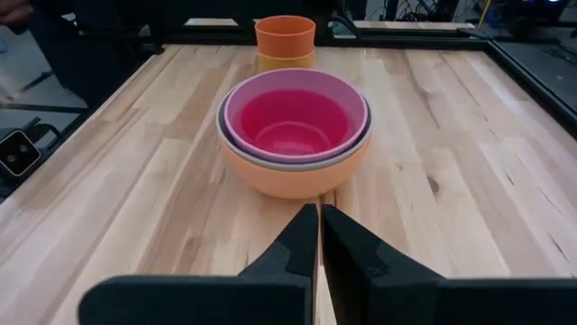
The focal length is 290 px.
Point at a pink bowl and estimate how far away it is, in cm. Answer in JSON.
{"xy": [297, 112], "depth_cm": 37.4}
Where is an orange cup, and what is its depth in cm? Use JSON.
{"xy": [269, 63], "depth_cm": 39.3}
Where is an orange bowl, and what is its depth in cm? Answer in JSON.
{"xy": [303, 184], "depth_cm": 28.2}
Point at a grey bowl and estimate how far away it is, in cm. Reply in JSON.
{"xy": [289, 166], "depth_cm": 26.3}
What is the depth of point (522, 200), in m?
0.329
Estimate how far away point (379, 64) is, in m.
0.592
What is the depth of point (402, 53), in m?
0.633
